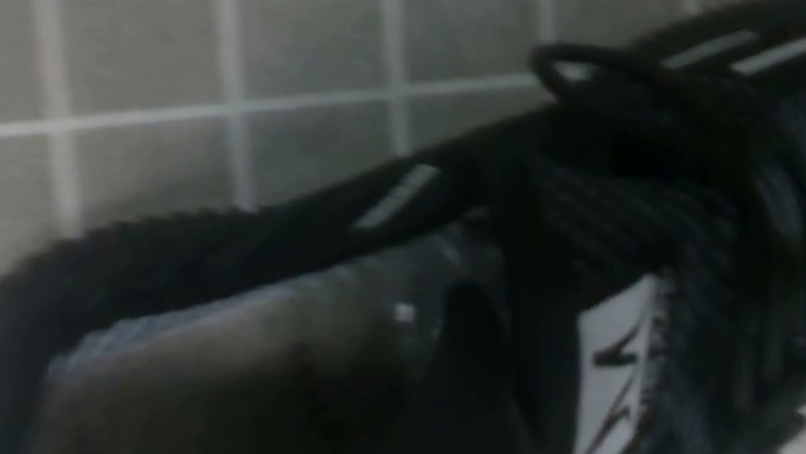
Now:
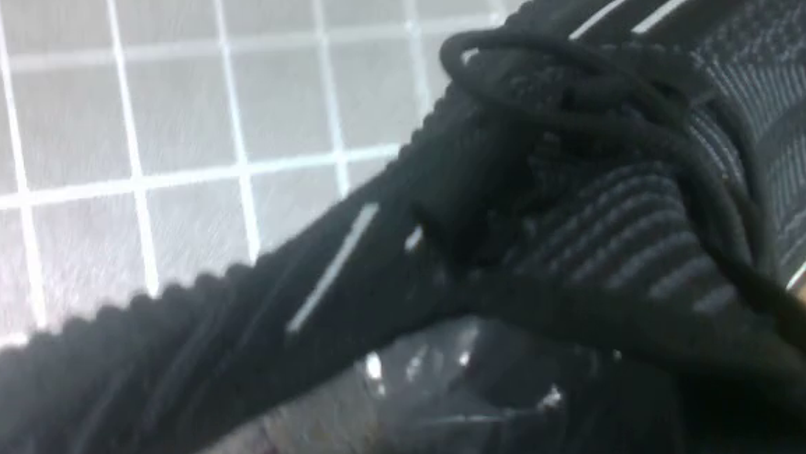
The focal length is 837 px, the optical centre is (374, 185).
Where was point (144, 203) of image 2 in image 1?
[69, 148]
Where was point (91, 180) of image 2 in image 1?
out of view
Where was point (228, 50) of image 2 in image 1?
out of view
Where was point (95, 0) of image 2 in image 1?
out of view
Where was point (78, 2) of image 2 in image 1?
out of view
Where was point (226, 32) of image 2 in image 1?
out of view
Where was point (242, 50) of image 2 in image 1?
out of view
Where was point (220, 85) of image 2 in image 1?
out of view
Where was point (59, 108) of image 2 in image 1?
out of view
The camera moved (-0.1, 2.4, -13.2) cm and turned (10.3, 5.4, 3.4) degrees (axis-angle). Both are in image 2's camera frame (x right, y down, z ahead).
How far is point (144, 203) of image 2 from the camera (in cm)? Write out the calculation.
Same point in image 1: (69, 148)
Lens distortion: small
Corrected for the turn = (69, 148) rotated by (-10.3, -5.4, -3.4) degrees = (-25, 322)
Parallax in x = -25 - 144 = -169 px
Pixels from centre = -25 - 374 = -399 px
Depth = (focal length * move right - pixels from centre * move ahead) / parallax = (837 * (-0.1) - (-399) * (-13.2)) / (-169) = (-83.7 - 5266.8) / (-169) = -5350.5 / (-169) = 31.7 cm
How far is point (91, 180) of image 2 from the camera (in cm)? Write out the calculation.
Same point in image 1: out of view, so can't triangulate
Estimated depth ~ 31.3 cm
